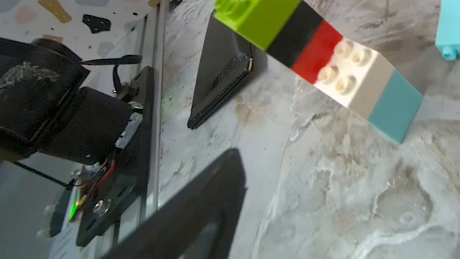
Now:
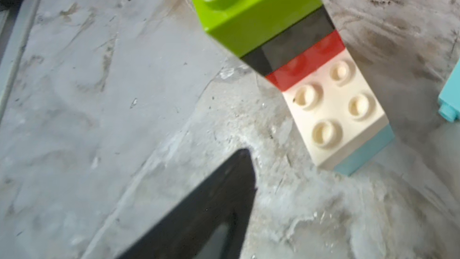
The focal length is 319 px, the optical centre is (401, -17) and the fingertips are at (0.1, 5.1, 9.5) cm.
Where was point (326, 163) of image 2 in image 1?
[356, 104]
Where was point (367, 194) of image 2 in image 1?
[419, 146]
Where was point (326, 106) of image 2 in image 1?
[341, 72]
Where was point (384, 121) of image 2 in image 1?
[398, 73]
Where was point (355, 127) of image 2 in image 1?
[362, 71]
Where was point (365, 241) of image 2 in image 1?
[430, 177]
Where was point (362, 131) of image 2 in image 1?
[368, 71]
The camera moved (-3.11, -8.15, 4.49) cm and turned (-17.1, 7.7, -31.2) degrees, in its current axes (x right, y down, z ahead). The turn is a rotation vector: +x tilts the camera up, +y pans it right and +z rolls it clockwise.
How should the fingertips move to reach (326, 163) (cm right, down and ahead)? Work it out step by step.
In image 1: (356, 104)
Lens distortion: small
With the camera's turn undone = (356, 104) rotated by (17.1, -7.7, 31.2) degrees = (285, -41)
Parallax in y = -41 - 163 = -204 px
Pixels from centre = -41 - (-17) = -24 px
Depth = (focal length * move down - pixels from centre * move ahead) / parallax = (319 * (-8.15) - (-24) * 4.49) / (-204) = (-2599.85 - (-107.76)) / (-204) = -2492.09 / (-204) = 12.2 cm
Right of the camera ~ -2.9 cm
Down from the camera ~ 6.4 cm
Offset = (right, down, depth) - fingertips = (-2.9, 6.4, 12.2) - (0.1, 5.1, 9.5) = (-3.0, 1.3, 2.7) cm
Between the fingers? no
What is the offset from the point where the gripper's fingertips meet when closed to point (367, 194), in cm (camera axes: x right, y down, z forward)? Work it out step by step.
In image 1: (419, 146)
Lens distortion: small
With the camera's turn undone = (419, 146) rotated by (17.1, -7.7, 31.2) degrees = (322, 21)
Parallax in y = 21 - 194 = -173 px
Pixels from centre = 21 - (-17) = 38 px
Depth = (focal length * move down - pixels from centre * move ahead) / parallax = (319 * (-8.15) - 38 * 4.49) / (-173) = (-2599.85 - 170.62) / (-173) = -2770.47 / (-173) = 16.0 cm
Right of the camera ~ -1.7 cm
Down from the camera ~ 9.9 cm
Offset = (right, down, depth) - fingertips = (-1.7, 9.9, 16.0) - (0.1, 5.1, 9.5) = (-1.8, 4.8, 6.5) cm
Between the fingers? no
